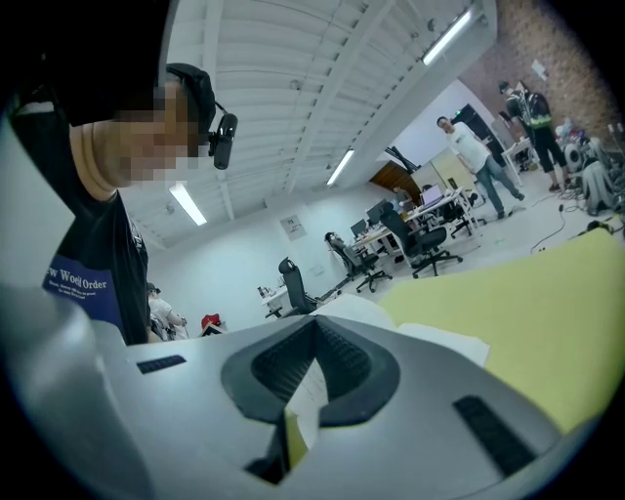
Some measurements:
Q1. Would you say the spot at pixel (x=295, y=291) is behind the spot at pixel (x=284, y=147), depth-wise, from the camera's view? (yes/no)
A1. no

Q2. between the spot at pixel (x=322, y=286) and the spot at pixel (x=217, y=279) which is further from camera
Reply in plain English.
A2. The spot at pixel (x=322, y=286) is more distant.

Q3. In this picture, how far from the camera is the spot at pixel (x=358, y=187)? Reply in plain English.
A3. Somewhere near 5.06m.

Q4. Depth ordering question: the spot at pixel (x=283, y=182) in front of the spot at pixel (x=201, y=315) relative to the camera? (yes/no)
A4. no

Q5. Roughly how far is the spot at pixel (x=322, y=286) from the spot at pixel (x=201, y=315) in the actual scene? Reply in plain English.
A5. 2.80m

Q6. Judging from the image, how far is the spot at pixel (x=295, y=291) from the spot at pixel (x=283, y=182)? Reply in plain English.
A6. Roughly 2.83m in a straight line.

